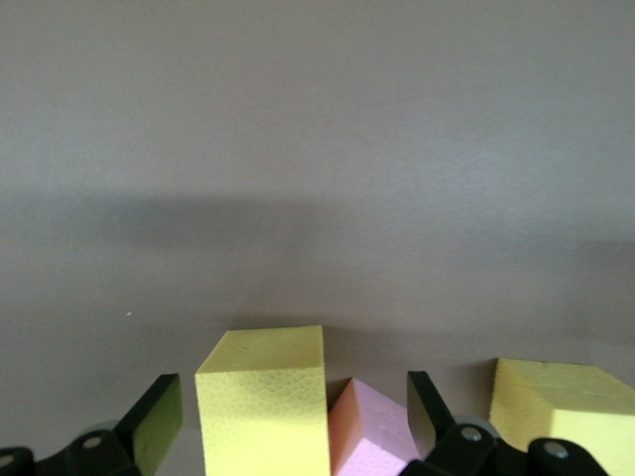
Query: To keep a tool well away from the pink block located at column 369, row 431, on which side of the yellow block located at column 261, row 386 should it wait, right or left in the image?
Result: Left.
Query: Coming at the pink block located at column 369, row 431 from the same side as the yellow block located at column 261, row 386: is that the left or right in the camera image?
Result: Left.
